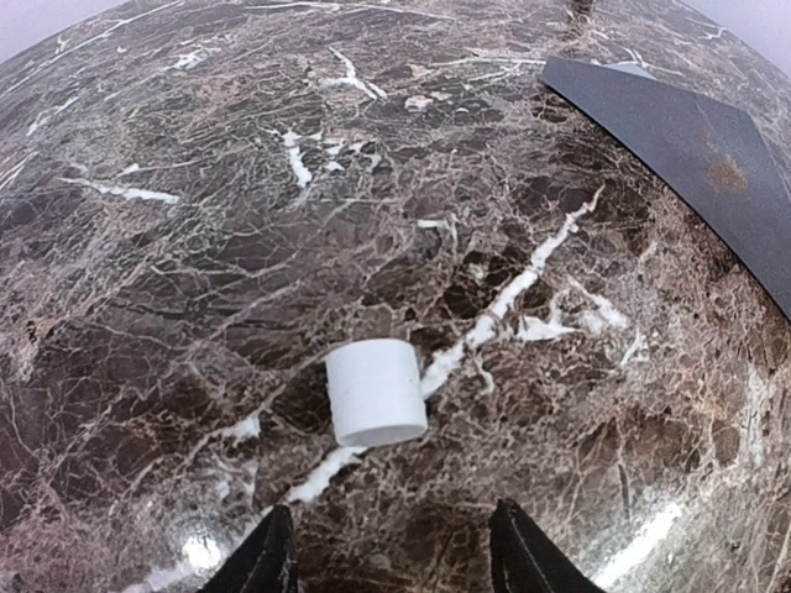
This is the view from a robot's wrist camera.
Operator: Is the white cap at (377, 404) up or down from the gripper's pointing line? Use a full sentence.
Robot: In gripper coordinates, the vertical direction toward the white cap at (377, 404) is up.
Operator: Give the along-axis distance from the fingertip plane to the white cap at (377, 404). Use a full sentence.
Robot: Along where the gripper points, the separation between its tips and the white cap at (377, 404) is 1.7 centimeters.
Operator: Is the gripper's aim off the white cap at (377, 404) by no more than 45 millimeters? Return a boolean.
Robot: True
